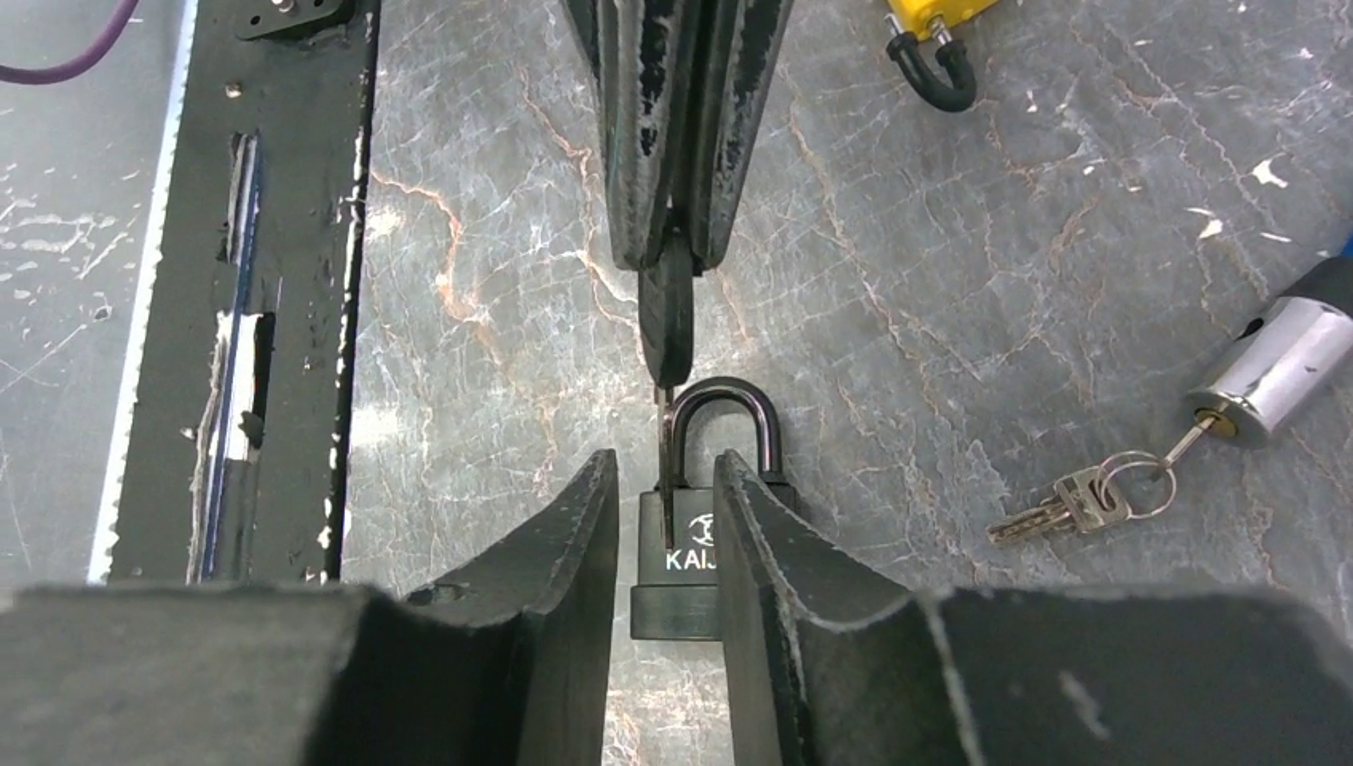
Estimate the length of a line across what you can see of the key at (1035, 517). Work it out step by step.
True size ≈ 4.0 cm
Edges: (988, 533), (1118, 490)
Apparent size = √((1118 − 988)² + (533 − 490)²) = 137 px
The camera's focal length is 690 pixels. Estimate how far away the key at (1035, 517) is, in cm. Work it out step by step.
Distance from the camera = focal length × true size / apparent size = 690 × 4.0 / 137 = 20.1 cm
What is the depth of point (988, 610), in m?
0.03
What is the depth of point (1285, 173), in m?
0.22
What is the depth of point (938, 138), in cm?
25.8
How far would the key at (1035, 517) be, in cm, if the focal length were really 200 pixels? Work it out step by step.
Distance from the camera = focal length × true size / apparent size = 200 × 4.0 / 137 = 5.8 cm
